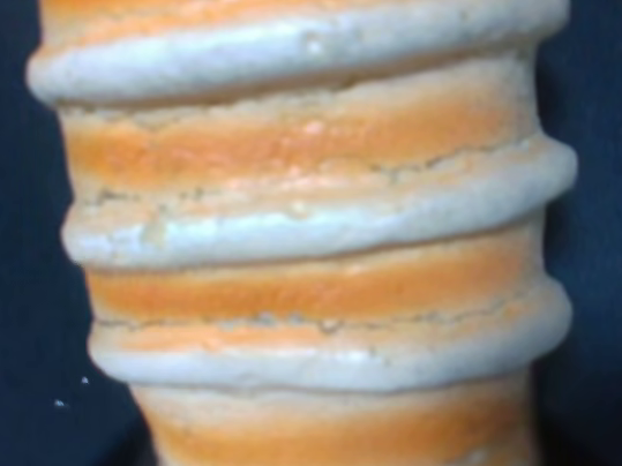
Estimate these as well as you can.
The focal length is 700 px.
Q: At what distance from the camera does pixel (x=242, y=76) appear in inches? Roughly is fine. Answer in a sentence.
A: The depth is 3 inches.
Q: At what distance from the camera does pixel (x=324, y=29) appear in inches? Roughly is fine. Answer in a sentence.
A: The depth is 3 inches.
Q: At what distance from the camera does pixel (x=342, y=136) appear in inches? Roughly is fine. Answer in a sentence.
A: The depth is 3 inches.
Q: At what distance from the camera does pixel (x=192, y=49) appear in inches? Roughly is fine. Answer in a sentence.
A: The depth is 3 inches.
Q: At what distance from the camera does pixel (x=158, y=222) appear in inches? Roughly is fine. Answer in a sentence.
A: The depth is 3 inches.
Q: At what distance from the camera does pixel (x=125, y=153) appear in inches? Roughly is fine. Answer in a sentence.
A: The depth is 3 inches.
Q: What distance separates pixel (x=399, y=149) from the camera in inches? Roughly is fine. Tell me briefly.
A: About 3 inches from the camera.
